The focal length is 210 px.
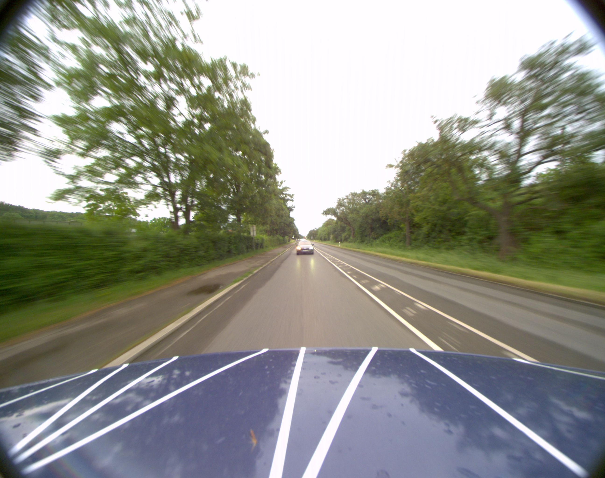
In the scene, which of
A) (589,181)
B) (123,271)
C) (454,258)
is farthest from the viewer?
(454,258)

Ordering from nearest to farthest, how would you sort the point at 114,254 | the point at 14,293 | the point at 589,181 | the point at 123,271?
the point at 14,293
the point at 114,254
the point at 123,271
the point at 589,181

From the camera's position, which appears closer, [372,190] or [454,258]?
[454,258]

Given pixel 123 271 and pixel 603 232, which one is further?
pixel 603 232

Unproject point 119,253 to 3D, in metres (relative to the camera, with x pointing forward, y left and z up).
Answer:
(6.78, 5.88, -0.38)

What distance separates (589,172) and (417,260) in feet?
29.4

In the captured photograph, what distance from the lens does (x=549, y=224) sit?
36.4 ft

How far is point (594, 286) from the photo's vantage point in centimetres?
683

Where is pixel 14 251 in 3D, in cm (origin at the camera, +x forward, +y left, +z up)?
(421, 573, -21)

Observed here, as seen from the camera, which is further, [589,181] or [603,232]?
[589,181]

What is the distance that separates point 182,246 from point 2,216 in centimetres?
580

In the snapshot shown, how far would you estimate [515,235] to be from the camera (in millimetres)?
11119

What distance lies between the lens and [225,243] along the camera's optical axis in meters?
16.0

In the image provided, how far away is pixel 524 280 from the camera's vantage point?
8.47m

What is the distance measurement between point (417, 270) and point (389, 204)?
13.6 m

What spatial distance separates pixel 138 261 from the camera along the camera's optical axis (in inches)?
305

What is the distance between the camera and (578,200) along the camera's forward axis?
11244 millimetres

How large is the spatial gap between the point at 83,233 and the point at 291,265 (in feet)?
31.6

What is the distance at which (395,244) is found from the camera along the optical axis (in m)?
25.5

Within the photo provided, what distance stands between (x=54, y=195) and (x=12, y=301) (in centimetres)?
796

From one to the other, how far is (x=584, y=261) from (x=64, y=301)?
17.2m

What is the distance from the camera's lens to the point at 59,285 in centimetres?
491

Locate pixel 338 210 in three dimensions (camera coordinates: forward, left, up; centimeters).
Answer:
(4490, -737, 645)
